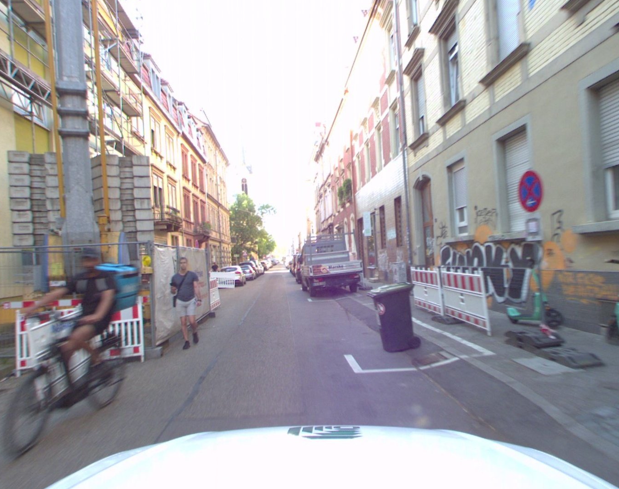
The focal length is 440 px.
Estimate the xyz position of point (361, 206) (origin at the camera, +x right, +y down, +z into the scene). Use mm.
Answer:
(3119, -2166, 26216)

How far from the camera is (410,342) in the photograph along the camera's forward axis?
7180 millimetres

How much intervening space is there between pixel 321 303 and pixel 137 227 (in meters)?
6.34

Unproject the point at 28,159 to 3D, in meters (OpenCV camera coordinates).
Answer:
(-6.79, -2.01, 10.95)

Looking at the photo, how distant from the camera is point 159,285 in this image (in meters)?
8.02

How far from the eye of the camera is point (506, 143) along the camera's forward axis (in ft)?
31.9

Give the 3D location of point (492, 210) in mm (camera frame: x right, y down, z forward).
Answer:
(4205, -747, 10085)

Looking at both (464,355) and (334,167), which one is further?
(334,167)

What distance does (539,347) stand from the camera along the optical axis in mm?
5686

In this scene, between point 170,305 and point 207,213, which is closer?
point 170,305

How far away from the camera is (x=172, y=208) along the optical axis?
3013 centimetres

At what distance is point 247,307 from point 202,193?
29301 mm

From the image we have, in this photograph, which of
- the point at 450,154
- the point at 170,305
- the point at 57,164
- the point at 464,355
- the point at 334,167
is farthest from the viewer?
the point at 334,167

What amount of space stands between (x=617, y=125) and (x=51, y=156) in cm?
1181

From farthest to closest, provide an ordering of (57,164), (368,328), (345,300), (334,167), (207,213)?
(207,213)
(334,167)
(345,300)
(57,164)
(368,328)

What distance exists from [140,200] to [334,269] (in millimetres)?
7901

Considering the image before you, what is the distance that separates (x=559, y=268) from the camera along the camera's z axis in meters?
7.44

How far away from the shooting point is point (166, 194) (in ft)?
94.5

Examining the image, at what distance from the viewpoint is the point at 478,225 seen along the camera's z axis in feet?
35.5

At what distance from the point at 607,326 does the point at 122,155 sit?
11333 mm

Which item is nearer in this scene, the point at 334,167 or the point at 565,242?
the point at 565,242

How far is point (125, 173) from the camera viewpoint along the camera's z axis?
11886 millimetres

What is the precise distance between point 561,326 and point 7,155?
487 inches
